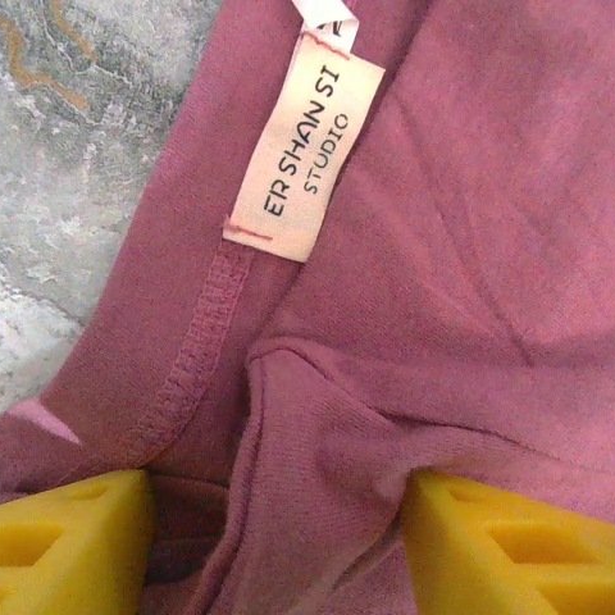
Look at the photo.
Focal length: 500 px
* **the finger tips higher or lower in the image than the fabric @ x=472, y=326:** Lower.
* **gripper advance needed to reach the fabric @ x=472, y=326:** 1.7 cm.
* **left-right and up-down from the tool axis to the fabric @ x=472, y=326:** Right: 3.8 cm / up: 2.7 cm.
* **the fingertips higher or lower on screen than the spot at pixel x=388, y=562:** Higher.
